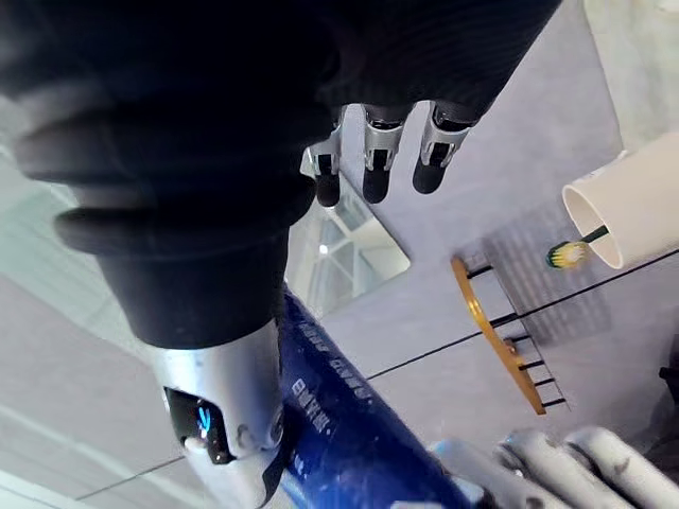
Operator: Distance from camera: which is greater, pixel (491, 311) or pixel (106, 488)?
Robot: pixel (106, 488)
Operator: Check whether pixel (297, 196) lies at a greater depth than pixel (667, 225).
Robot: No
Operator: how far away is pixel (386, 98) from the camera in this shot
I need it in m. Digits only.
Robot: 0.076
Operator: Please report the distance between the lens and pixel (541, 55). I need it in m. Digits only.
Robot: 0.343
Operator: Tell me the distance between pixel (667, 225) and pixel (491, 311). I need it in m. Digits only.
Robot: 0.352
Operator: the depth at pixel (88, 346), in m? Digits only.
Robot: 0.603
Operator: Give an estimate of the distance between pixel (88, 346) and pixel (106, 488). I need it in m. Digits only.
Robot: 0.574
